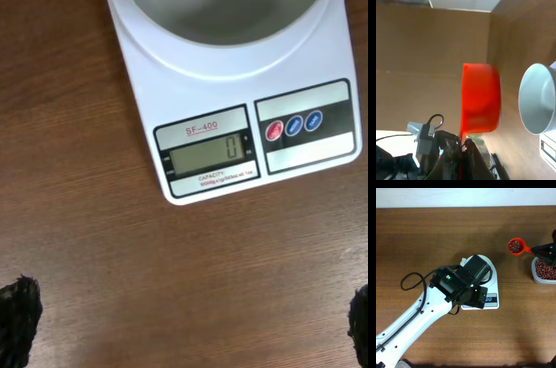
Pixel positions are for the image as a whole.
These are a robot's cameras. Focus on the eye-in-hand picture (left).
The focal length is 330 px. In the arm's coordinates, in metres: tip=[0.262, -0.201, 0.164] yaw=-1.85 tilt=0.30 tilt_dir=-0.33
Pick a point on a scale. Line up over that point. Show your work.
Scale: at (231, 133)
Where the gripper would land: (196, 198)
Error right in the picture ~ 0.025 m
Error up in the picture ~ 0.048 m
Picture right, in the arm's axes = (cos(yaw), sin(yaw)) = (cos(-1.85), sin(-1.85)) = (-0.276, -0.961)
Picture up, in the arm's axes = (-sin(yaw), cos(yaw)) = (0.961, -0.276)
Move = error right * picture right + error up * picture up = 0.025 * (-0.276, -0.961) + 0.048 * (0.961, -0.276) = (0.039, -0.037) m
New position = tip + move = (0.262, -0.201) + (0.039, -0.037) = (0.301, -0.238) m
Distance to move = sqrt(0.039**2 + (-0.037)**2) = 0.054 m
Lined up to begin with (within 0.02 m)? 0.054 >= 0.02, so no
